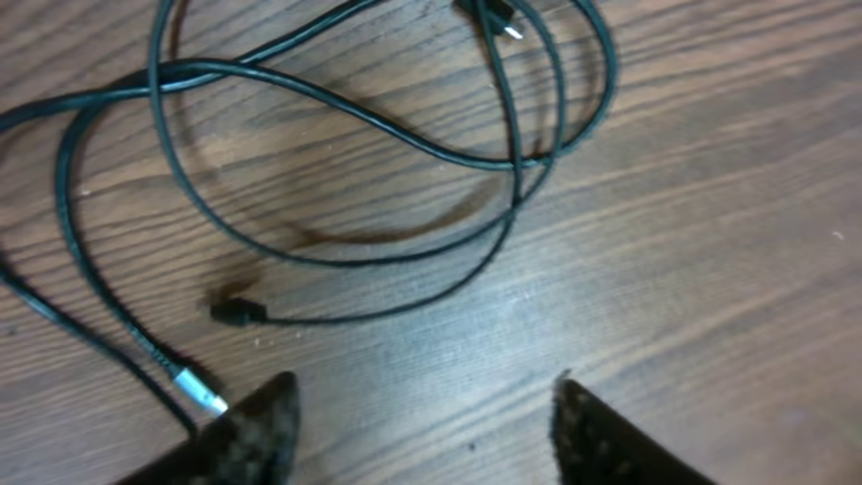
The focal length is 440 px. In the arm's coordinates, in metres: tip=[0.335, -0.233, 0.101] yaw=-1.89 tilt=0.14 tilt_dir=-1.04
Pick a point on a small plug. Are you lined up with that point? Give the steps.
Small plug: pixel (499, 22)
Spot straight below the gripper: (409, 235)
Offset right in the image ~ 0.034 m
Offset up in the image ~ 0.086 m
Image right, in the arm's axes = (cos(yaw), sin(yaw)) = (cos(-1.89), sin(-1.89)) = (-0.314, -0.949)
Image up, in the arm's axes = (-sin(yaw), cos(yaw)) = (0.949, -0.314)
Move = offset right * image right + offset up * image up = 0.034 * (-0.314, -0.949) + 0.086 * (0.949, -0.314) = (0.071, -0.059) m
Goal = tip + move = (0.335, -0.233) + (0.071, -0.059) = (0.406, -0.292) m
Distance to move = sqrt(0.071**2 + (-0.059)**2) = 0.092 m
Lined up (within 0.02 m)? 0.092 >= 0.02, so no
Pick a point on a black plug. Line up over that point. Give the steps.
Black plug: pixel (237, 311)
Spot straight below the gripper: (409, 235)
Offset right in the image ~ -0.079 m
Offset up in the image ~ -0.033 m
Image right, in the arm's axes = (cos(yaw), sin(yaw)) = (cos(-1.89), sin(-1.89)) = (-0.314, -0.949)
Image up, in the arm's axes = (-sin(yaw), cos(yaw)) = (0.949, -0.314)
Move = offset right * image right + offset up * image up = -0.079 * (-0.314, -0.949) + (-0.033) * (0.949, -0.314) = (-0.007, 0.085) m
Goal = tip + move = (0.335, -0.233) + (-0.007, 0.085) = (0.328, -0.148) m
Distance to move = sqrt((-0.007)**2 + 0.085**2) = 0.085 m
Lined up before the move (within 0.02 m)? 0.085 >= 0.02, so no
